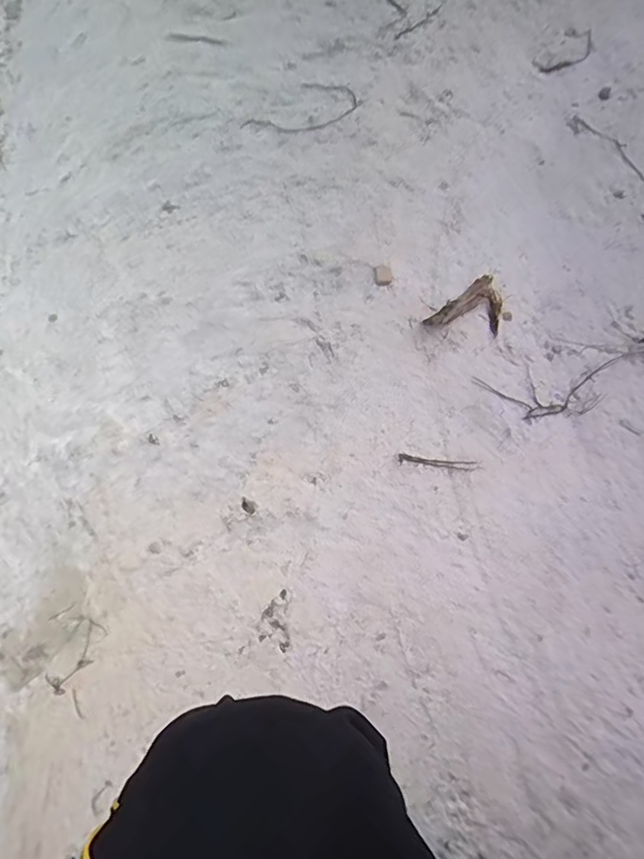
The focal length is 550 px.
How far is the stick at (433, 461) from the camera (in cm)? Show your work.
Edges: (397, 458), (477, 467)
Physical size ≈ 10.3 cm
Size in the image = √((477 − 397)² + (467 − 458)²) = 81 px
Depth = focal length × physical size / size in the image = 550 × 10.3 / 81 = 69.9 cm
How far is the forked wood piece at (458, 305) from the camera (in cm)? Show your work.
Edges: (421, 322), (499, 322)
Physical size ≈ 11.2 cm
Size in the image = 499 − 421 = 78 px
Depth = focal length × physical size / size in the image = 550 × 11.2 / 78 = 79.0 cm
